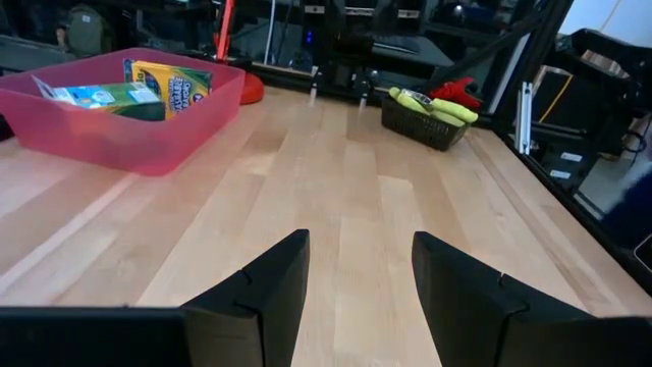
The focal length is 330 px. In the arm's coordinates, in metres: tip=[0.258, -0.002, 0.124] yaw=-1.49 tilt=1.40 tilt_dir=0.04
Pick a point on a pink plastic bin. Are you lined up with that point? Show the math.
Pink plastic bin: pixel (96, 137)
Where the gripper would land if lowered straight down: below the picture
Offset right in the picture ~ -0.233 m
Offset up in the picture ~ 0.229 m
Picture right, in the arm's axes = (cos(yaw), sin(yaw)) = (cos(-1.49), sin(-1.49)) = (0.081, -0.997)
Picture up, in the arm's axes = (-sin(yaw), cos(yaw)) = (0.997, 0.081)
Move = offset right * picture right + offset up * picture up = -0.233 * (0.081, -0.997) + 0.229 * (0.997, 0.081) = (0.209, 0.251) m
New position = tip + move = (0.258, -0.002) + (0.209, 0.251) = (0.467, 0.249) m
Length of the move = sqrt(0.209**2 + 0.251**2) = 0.327 m
Lined up (within 0.02 m)? 0.327 >= 0.02, so no
